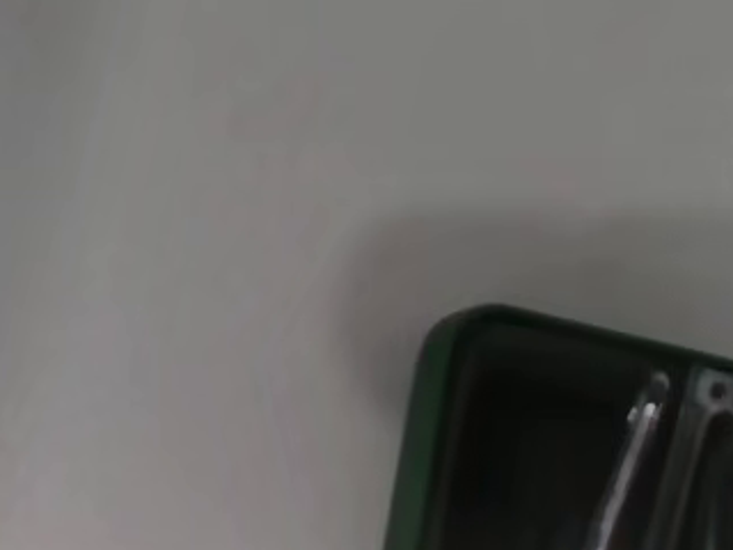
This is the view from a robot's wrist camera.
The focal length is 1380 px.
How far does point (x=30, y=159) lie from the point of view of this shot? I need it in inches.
~9.1 inches.
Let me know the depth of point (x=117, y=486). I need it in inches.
~9.0 inches.
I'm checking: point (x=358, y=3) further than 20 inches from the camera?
No.
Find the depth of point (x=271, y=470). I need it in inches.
~9.3 inches.
